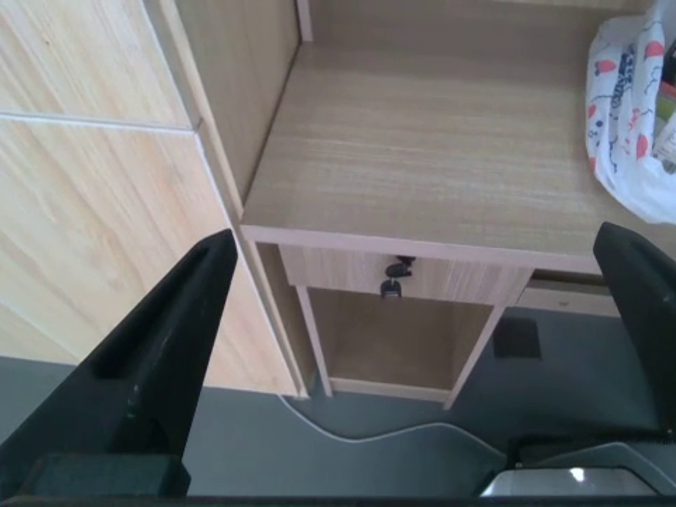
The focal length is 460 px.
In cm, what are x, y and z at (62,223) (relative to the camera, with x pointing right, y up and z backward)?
(-31.4, 3.4, -55.4)

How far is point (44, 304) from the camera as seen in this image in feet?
2.546

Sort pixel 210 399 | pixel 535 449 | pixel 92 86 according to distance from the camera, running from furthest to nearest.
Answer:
pixel 210 399 > pixel 535 449 > pixel 92 86

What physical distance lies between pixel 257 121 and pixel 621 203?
391mm

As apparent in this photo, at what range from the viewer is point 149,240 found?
1.823 feet

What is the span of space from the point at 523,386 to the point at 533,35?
2.547ft

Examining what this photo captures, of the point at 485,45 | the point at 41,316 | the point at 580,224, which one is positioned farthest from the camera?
the point at 41,316

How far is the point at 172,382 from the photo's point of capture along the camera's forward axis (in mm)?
92

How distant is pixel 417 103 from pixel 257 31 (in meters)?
0.208

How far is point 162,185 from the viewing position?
467 millimetres

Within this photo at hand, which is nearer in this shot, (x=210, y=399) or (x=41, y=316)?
(x=41, y=316)

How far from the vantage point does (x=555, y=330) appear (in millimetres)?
1159

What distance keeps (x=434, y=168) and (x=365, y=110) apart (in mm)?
123

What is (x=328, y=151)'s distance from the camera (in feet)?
1.761

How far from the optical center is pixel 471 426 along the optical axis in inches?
40.95

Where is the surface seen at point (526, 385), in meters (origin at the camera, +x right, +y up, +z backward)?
(0.448, -0.316, -1.085)

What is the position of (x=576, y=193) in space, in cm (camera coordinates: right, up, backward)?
(25.9, 6.5, -49.3)

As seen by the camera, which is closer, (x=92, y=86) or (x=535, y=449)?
(x=92, y=86)

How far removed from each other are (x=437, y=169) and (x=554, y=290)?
0.660ft

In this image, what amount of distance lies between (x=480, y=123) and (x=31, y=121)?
460 millimetres

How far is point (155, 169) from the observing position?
44.9 cm

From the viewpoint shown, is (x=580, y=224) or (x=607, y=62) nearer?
(x=580, y=224)

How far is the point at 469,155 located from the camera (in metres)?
0.529
